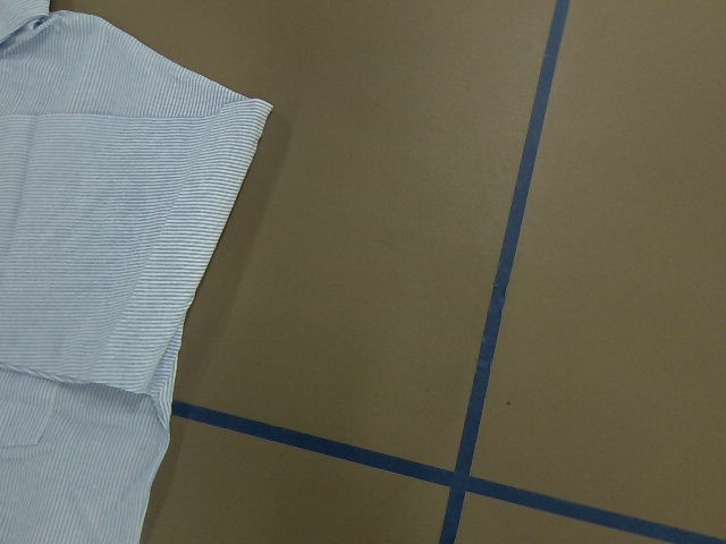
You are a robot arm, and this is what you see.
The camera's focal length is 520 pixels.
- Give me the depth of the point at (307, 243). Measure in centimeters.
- 37.6 centimeters
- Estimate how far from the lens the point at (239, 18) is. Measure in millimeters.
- 409 millimeters
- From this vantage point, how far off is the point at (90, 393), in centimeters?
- 35.7 centimeters
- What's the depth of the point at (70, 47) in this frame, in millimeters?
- 406 millimeters
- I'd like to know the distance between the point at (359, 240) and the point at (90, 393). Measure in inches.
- 8.3 inches
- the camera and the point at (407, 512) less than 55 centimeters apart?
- Yes
